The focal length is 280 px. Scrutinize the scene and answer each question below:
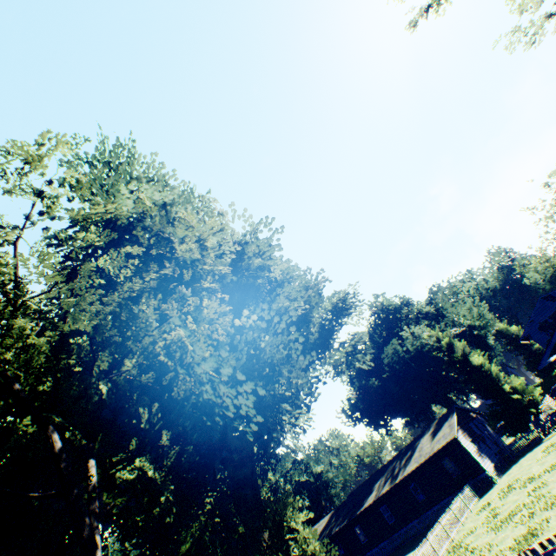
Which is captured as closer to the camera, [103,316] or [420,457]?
[103,316]

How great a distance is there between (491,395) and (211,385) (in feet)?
122

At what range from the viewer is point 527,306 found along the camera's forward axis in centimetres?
7962

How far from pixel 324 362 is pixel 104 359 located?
1220 inches

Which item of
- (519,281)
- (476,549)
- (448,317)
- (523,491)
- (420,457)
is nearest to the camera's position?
(476,549)

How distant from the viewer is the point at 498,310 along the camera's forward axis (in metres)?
79.2

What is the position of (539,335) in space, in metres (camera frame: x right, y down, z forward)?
(34.95, 7.71, 37.09)

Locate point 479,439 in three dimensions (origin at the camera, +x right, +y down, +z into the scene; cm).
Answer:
(2217, 1769, 3052)

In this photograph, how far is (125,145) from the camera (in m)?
23.6

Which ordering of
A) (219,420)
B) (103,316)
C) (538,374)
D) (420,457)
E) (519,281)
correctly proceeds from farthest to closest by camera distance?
1. (519,281)
2. (538,374)
3. (420,457)
4. (219,420)
5. (103,316)

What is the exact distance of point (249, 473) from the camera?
22.4 meters

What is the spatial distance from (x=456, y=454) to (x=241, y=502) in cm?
2185

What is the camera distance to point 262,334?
19906mm

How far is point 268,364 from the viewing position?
19.8 metres

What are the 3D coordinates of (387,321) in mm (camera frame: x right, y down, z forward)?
(21350, 8591, 54438)

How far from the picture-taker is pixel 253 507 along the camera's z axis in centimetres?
2064

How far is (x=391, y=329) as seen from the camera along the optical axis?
54500 mm

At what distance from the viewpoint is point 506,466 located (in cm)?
2881

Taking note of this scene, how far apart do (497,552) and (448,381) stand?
3103 cm

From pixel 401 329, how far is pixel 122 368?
4744 cm

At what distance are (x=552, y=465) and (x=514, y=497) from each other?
342 centimetres

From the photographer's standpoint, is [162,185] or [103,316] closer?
[103,316]
